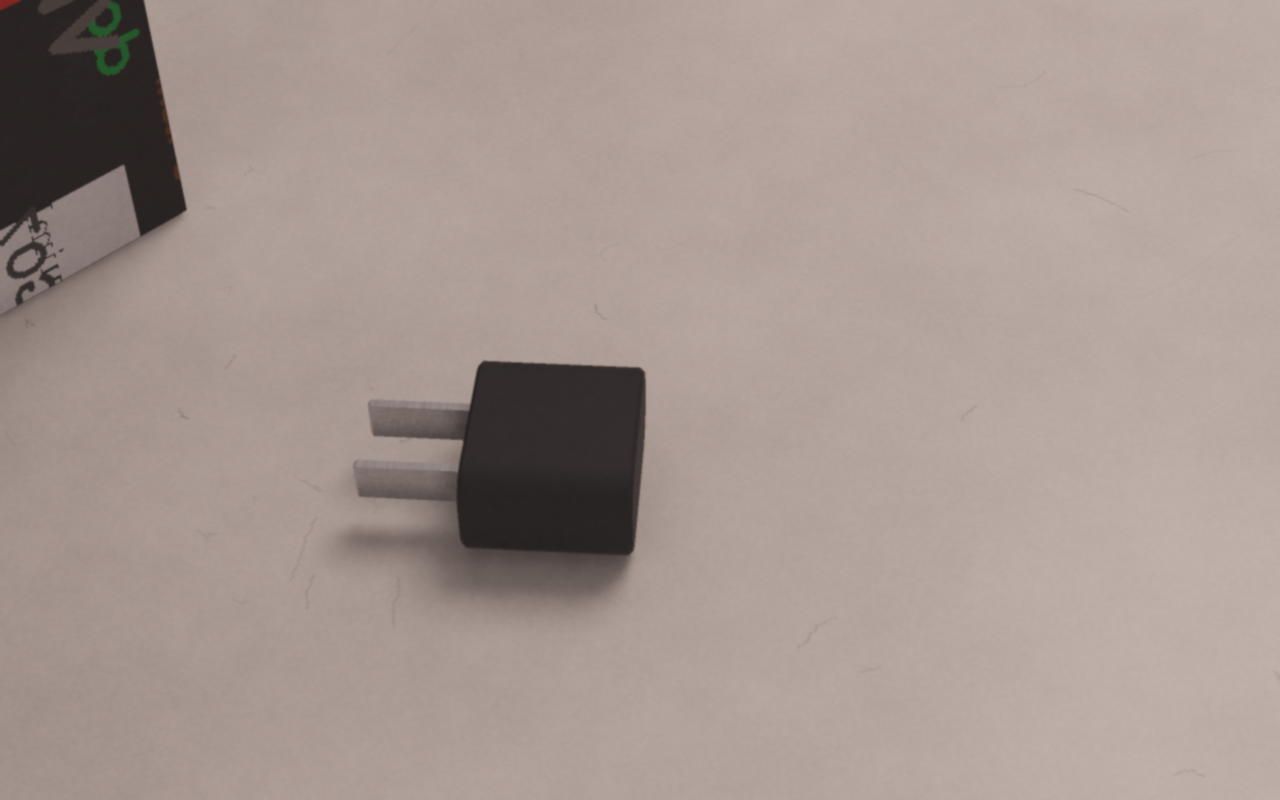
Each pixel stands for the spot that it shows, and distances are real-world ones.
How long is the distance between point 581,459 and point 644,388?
21mm

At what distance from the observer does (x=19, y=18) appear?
0.983ft

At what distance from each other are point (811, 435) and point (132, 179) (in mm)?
123

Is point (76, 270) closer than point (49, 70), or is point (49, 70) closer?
point (49, 70)

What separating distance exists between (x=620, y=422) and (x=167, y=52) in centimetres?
15.0

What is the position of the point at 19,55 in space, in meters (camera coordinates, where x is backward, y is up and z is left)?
(-0.303, 0.053, 0.095)

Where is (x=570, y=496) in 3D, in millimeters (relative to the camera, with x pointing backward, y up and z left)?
(-276, -14, 10)

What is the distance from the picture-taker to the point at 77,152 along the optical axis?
12.61 inches

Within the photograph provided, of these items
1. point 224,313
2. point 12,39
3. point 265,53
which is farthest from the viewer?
point 265,53

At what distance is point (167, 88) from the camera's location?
1.224ft

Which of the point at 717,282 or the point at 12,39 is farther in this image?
the point at 717,282

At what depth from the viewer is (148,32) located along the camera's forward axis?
0.32 m

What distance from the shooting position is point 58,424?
307mm

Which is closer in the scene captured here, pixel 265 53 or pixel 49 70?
pixel 49 70

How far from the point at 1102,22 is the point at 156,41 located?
18.6 centimetres

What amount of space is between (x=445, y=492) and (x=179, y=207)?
90 millimetres

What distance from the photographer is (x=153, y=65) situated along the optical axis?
32.4 cm

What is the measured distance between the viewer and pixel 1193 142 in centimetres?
35.9

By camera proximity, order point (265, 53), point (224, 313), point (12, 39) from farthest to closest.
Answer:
point (265, 53) > point (224, 313) > point (12, 39)

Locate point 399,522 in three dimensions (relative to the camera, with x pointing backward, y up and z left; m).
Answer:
(-0.292, -0.018, 0.036)

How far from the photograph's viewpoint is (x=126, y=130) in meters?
0.33

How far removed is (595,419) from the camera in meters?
0.28

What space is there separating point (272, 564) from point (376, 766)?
0.04 metres
